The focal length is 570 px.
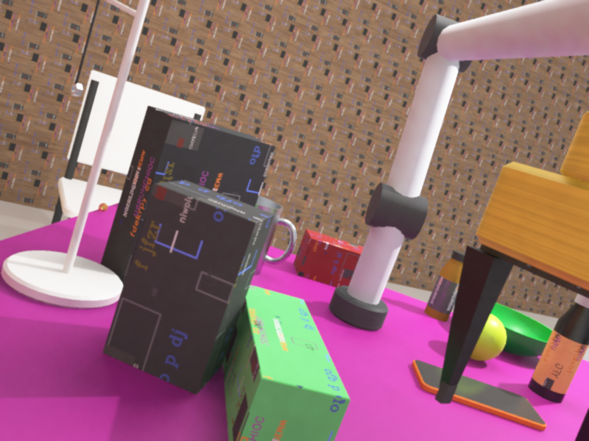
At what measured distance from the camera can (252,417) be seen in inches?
16.06

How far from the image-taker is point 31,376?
1.420 ft

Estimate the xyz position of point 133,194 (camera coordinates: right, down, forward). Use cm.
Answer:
(-18.5, -3.0, 65.7)

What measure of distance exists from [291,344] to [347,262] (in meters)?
0.495

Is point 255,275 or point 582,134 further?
point 255,275

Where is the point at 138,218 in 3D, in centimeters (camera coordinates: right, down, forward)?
(-17.7, -0.2, 64.4)

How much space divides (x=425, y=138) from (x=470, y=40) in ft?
0.558

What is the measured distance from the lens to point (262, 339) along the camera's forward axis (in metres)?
0.466

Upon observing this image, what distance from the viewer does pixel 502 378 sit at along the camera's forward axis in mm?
808

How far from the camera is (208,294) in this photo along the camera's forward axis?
1.558 feet

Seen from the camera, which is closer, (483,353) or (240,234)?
(240,234)

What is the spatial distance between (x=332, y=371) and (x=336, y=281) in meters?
0.517

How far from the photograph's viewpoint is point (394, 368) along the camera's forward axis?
0.705m

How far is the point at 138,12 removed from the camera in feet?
1.824

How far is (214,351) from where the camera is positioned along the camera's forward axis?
1.616 ft

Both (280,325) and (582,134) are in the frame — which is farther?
(280,325)

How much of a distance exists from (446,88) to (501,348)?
38.2cm
